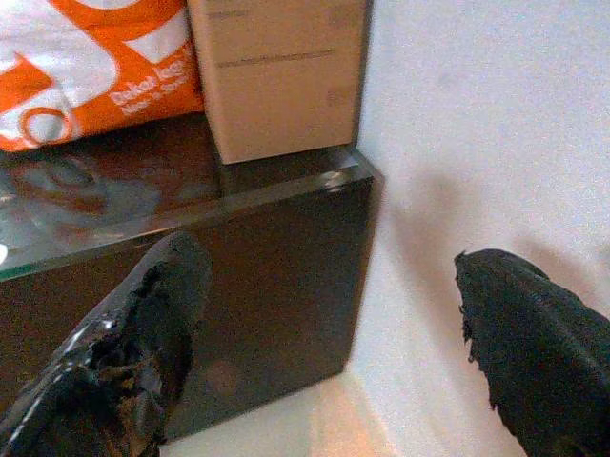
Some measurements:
How far away from the viewer does point 566,364 sit?
Options: 4 centimetres | 6 centimetres | 3 centimetres | 2 centimetres
Answer: 6 centimetres
I want the one farther from the camera, point 541,337 or point 429,233.
Options: point 541,337 | point 429,233
Answer: point 429,233
Compared to point 128,351, how much farther from the lens is point 563,206?
Options: 33 centimetres | 18 centimetres
Answer: 18 centimetres
Which of the two, point 191,268 or point 115,351, is further from the camera?
Options: point 191,268 | point 115,351
Answer: point 191,268
